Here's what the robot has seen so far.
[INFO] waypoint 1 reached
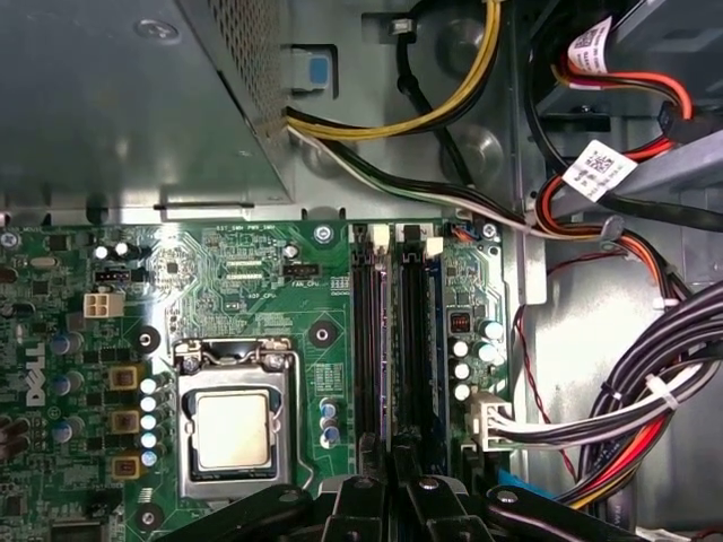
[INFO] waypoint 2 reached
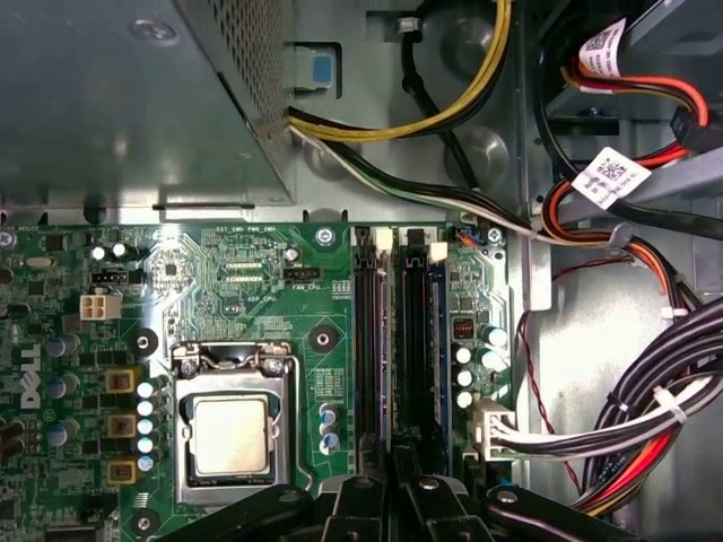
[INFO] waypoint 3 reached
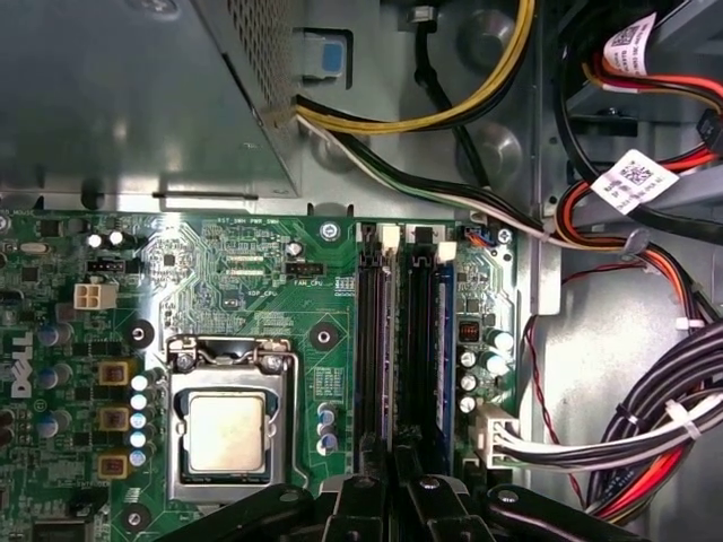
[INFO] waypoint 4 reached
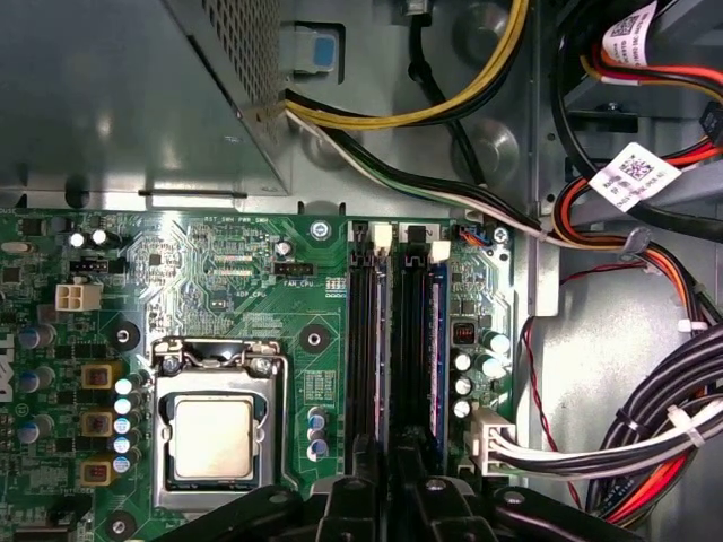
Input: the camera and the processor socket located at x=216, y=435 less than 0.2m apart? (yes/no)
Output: yes
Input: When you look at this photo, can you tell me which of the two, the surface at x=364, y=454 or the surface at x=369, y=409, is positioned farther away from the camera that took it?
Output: the surface at x=369, y=409
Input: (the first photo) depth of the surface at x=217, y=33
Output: 0.078m
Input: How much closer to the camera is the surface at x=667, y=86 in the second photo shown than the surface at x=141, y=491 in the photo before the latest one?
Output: 0.055m
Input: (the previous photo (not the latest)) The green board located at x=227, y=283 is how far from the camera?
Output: 0.183m
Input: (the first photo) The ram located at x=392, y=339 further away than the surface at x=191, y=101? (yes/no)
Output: yes
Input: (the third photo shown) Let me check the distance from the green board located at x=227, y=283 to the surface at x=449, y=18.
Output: 0.153m
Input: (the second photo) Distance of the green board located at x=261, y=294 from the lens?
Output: 0.190m
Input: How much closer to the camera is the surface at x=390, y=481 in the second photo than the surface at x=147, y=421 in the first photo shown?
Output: 0.064m
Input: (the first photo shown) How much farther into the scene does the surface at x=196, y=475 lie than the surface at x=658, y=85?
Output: 0.055m
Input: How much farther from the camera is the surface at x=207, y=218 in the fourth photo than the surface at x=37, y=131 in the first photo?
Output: 0.072m
